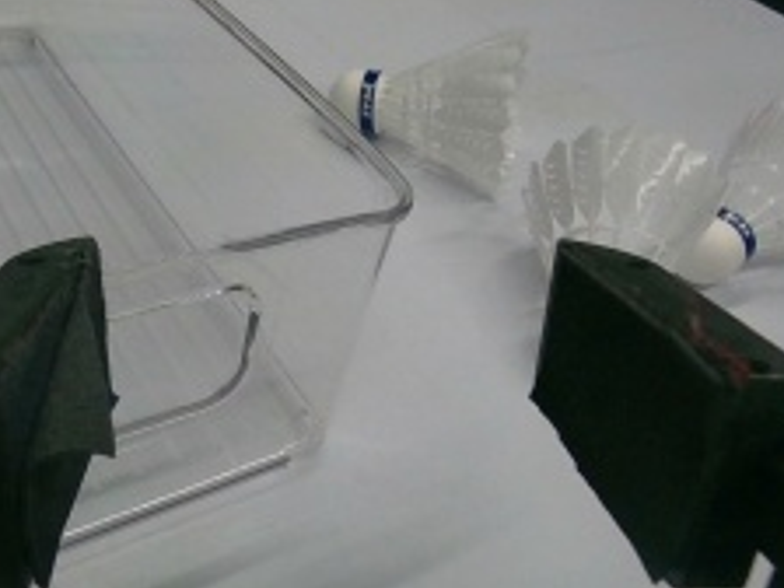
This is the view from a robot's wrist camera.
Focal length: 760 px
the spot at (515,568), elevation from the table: 0.0 centimetres
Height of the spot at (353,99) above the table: 1.7 centimetres
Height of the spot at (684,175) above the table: 5.1 centimetres
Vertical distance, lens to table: 15.4 centimetres
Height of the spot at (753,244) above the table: 2.1 centimetres
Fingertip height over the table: 8.4 centimetres
